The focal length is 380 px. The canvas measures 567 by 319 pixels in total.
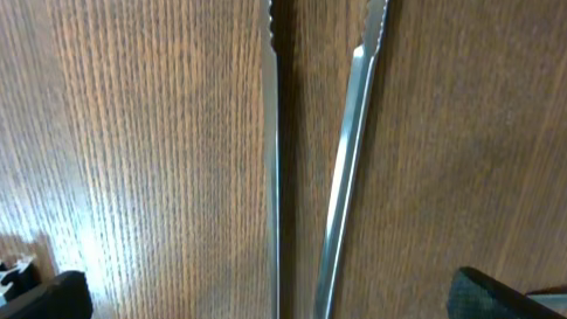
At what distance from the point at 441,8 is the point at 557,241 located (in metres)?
0.125

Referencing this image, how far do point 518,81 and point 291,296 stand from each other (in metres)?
0.136

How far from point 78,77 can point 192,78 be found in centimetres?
4.2

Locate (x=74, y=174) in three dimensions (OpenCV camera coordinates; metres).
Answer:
(-0.087, 0.006, 0.155)

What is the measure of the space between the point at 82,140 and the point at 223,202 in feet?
0.205

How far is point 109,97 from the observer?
0.468 ft

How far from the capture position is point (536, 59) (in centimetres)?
14.5

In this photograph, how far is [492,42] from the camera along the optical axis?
14.1 centimetres

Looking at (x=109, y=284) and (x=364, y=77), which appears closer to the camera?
(x=364, y=77)

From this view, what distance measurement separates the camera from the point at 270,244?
0.173 meters

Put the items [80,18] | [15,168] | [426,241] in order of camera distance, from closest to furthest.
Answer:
[80,18] < [15,168] < [426,241]

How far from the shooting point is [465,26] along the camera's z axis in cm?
13.8

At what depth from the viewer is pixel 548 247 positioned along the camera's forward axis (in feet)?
0.594

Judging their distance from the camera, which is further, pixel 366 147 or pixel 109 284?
pixel 109 284

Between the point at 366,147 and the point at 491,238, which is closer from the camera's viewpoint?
the point at 366,147

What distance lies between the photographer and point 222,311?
0.189 metres

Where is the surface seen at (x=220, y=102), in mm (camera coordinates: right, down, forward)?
(-24, -22, 146)

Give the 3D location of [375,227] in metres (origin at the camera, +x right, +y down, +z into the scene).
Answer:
(0.041, 0.030, 0.172)

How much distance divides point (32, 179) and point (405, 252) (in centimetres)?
16.7

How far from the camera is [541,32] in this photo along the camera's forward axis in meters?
0.140

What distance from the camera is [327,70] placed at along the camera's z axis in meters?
0.143

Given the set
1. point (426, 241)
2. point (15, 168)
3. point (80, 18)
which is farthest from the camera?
point (426, 241)
